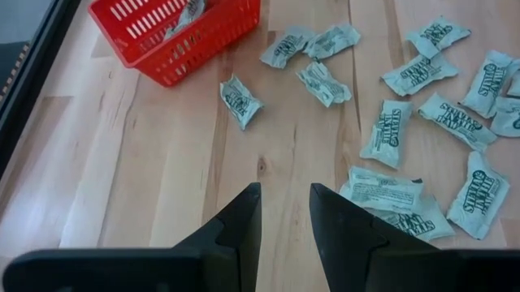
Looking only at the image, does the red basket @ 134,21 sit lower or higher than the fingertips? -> higher
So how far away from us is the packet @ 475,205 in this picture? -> about 7.1in
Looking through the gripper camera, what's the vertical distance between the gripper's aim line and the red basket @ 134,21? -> up 3.5in
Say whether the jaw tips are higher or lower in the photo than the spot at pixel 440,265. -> higher
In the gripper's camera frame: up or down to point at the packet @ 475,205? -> down
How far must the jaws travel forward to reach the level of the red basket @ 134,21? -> about 8.9in
